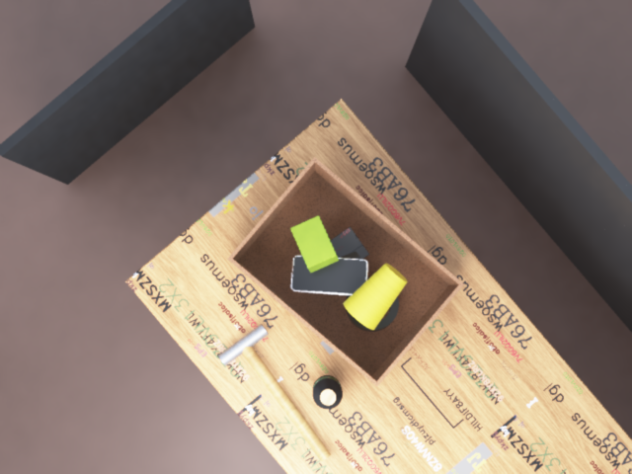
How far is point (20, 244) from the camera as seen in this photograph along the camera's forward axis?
3.813m

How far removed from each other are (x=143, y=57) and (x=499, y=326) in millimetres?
921

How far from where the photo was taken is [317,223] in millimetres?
3019

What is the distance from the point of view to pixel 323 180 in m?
3.197

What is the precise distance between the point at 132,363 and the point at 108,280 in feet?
0.701

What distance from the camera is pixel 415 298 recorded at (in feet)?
10.462

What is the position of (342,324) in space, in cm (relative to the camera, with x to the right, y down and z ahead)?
(5.4, 18.1, 318.7)

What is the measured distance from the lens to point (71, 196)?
12.523ft

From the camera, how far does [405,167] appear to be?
3.820m

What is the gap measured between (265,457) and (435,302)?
0.851 metres

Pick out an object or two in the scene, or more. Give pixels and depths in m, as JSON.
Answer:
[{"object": "block", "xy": [314, 244], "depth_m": 3.011}, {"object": "hammer", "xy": [274, 386], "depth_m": 3.160}]

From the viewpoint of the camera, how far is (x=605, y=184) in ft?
9.217

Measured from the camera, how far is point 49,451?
3795 millimetres

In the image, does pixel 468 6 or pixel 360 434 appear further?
pixel 360 434

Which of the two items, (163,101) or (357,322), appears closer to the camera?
(357,322)

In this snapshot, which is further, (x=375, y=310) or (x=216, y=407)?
(x=216, y=407)

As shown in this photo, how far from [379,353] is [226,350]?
12.44 inches

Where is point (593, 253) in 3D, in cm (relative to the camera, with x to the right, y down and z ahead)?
(62.2, 3.6, 344.6)
